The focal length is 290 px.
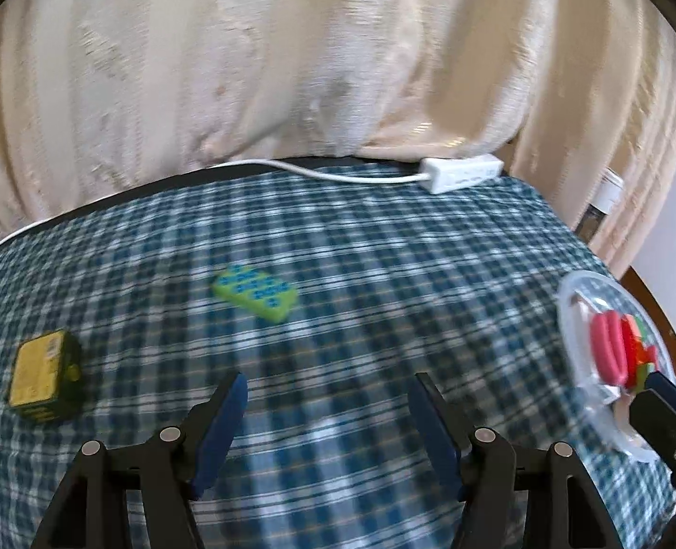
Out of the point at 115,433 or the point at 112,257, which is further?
the point at 112,257

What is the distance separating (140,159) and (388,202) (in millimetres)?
338

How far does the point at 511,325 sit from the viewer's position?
21.5 cm

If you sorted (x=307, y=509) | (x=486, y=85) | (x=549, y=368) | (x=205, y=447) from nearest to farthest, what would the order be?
(x=205, y=447), (x=307, y=509), (x=549, y=368), (x=486, y=85)

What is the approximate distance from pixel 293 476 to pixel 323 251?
18.5 centimetres

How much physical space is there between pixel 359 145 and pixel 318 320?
0.869 feet

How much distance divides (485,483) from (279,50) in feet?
1.27

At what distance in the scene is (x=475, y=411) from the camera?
16.2cm

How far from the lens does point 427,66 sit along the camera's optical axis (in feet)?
1.10

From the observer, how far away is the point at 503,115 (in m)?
0.29

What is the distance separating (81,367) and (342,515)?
0.694ft

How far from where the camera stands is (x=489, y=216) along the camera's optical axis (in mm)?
342

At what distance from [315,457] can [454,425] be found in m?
0.10

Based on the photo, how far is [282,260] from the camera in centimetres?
24.9

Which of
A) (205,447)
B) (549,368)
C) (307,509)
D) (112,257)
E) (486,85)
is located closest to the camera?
(205,447)

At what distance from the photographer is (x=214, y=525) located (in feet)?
0.33

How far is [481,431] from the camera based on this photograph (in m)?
0.07

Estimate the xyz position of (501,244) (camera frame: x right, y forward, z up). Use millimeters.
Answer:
(188, 299, 37)

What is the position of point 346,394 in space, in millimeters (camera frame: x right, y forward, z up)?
(6, 168, -73)

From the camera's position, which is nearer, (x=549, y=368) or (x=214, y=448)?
(x=214, y=448)

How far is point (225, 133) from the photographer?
331 mm

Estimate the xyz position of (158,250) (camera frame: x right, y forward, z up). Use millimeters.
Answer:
(-174, 248, 27)

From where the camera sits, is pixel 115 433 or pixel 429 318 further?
pixel 429 318
